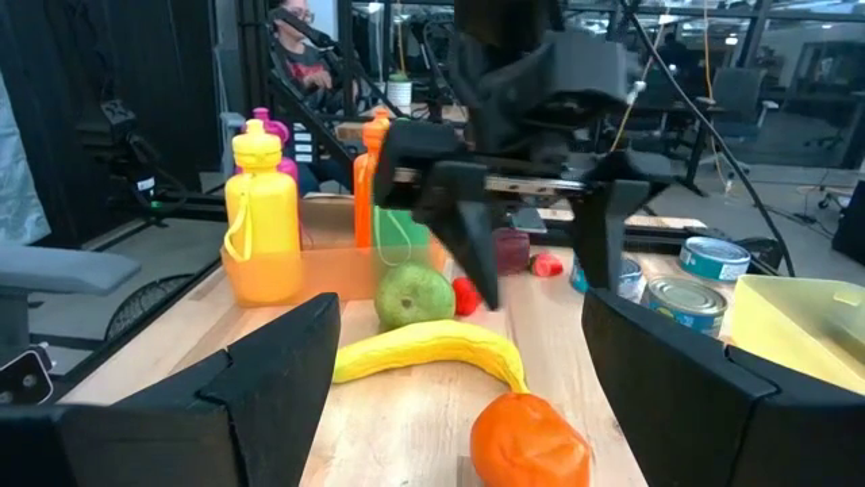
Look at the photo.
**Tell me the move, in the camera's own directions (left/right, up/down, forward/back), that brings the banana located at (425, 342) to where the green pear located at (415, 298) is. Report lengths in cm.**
left: 0.9, up: 3.7, forward: 2.5

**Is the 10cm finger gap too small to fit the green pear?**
No.

